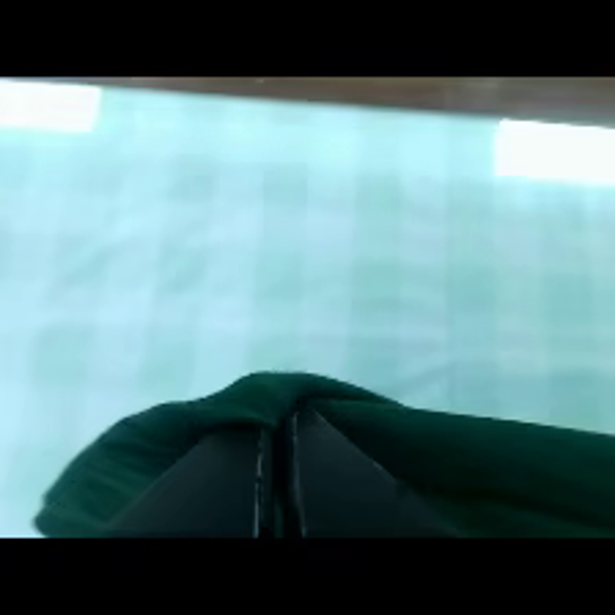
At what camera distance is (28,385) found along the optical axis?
48.1cm

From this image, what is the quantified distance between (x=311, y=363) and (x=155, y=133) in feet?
0.760

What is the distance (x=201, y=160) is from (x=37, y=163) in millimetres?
133

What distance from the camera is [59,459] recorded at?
464mm

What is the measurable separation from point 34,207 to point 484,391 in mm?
378

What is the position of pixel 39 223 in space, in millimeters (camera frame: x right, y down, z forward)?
(-195, -75, 520)

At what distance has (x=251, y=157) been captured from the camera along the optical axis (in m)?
0.541

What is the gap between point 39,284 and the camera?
0.506 m

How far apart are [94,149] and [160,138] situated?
54 millimetres

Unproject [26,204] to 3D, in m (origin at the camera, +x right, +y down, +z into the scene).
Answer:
(-0.207, -0.091, 0.525)

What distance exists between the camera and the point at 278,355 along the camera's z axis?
50.0 centimetres

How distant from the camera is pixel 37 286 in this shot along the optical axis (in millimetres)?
505

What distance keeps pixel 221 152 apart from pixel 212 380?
0.190 metres

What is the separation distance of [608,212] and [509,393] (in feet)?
0.592

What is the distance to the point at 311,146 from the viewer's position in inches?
21.48

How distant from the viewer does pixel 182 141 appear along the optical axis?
543mm

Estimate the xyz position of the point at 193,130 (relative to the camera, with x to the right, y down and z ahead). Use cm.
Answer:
(-7.7, -15.6, 54.6)

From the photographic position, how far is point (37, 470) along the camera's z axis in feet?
1.515
